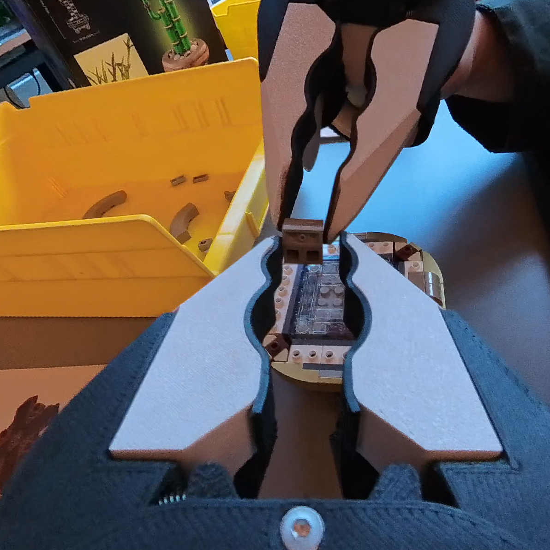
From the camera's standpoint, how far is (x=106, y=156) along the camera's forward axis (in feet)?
1.393

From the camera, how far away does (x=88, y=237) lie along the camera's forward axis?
0.210 metres

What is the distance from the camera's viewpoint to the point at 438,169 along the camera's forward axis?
1.028ft

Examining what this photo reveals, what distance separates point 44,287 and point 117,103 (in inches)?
8.04

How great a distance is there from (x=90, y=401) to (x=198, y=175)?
1.184 ft

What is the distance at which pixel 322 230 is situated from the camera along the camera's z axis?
148 millimetres

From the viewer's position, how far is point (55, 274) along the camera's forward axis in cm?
25.4

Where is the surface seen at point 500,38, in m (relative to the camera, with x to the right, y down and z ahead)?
(0.154, -0.161, 0.235)

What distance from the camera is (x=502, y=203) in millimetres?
265

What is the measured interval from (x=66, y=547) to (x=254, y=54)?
58.9cm

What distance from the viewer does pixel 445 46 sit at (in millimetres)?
145

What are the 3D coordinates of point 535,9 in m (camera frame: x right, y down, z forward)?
(0.173, -0.176, 0.227)

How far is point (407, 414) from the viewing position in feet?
0.220

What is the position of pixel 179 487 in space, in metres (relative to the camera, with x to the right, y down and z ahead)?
(-0.016, 0.036, 0.066)

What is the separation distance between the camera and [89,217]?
0.394 metres
